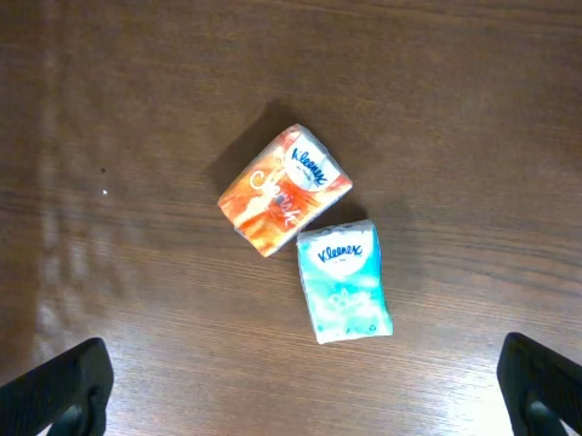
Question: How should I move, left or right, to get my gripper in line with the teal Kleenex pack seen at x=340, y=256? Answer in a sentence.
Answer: With respect to the fingers, the teal Kleenex pack seen at x=340, y=256 is located on the right.

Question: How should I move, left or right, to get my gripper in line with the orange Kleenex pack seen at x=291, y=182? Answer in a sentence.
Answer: With respect to the fingers, the orange Kleenex pack seen at x=291, y=182 is located on the left.

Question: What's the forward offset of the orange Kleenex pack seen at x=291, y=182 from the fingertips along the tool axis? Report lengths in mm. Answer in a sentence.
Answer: Projected onto the approach axis, the distance from the fingertips to the orange Kleenex pack seen at x=291, y=182 comes to 165 mm.

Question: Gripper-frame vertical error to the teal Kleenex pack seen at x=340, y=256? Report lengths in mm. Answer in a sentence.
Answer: In the end effector's frame, the vertical correction needed to align with the teal Kleenex pack seen at x=340, y=256 is 60 mm down.

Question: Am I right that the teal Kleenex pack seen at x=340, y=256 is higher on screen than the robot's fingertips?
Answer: Yes.

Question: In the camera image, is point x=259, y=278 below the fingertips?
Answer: No.

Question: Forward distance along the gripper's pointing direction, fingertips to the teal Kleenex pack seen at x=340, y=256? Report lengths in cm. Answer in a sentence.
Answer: The forward offset of the teal Kleenex pack seen at x=340, y=256 from the gripper's fingertips along the tool axis is 14.5 cm.

